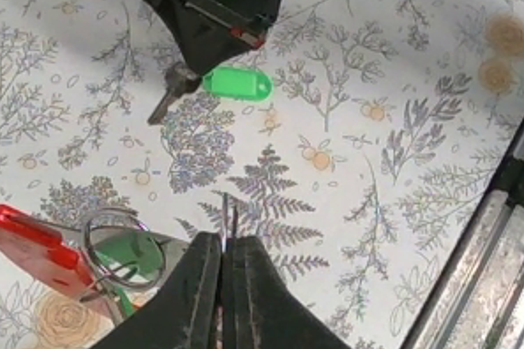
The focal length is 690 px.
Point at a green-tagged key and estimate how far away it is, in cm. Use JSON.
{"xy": [244, 83], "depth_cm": 48.0}
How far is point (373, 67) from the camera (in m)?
0.506
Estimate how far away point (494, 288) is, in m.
0.461
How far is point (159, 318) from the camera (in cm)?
9.4
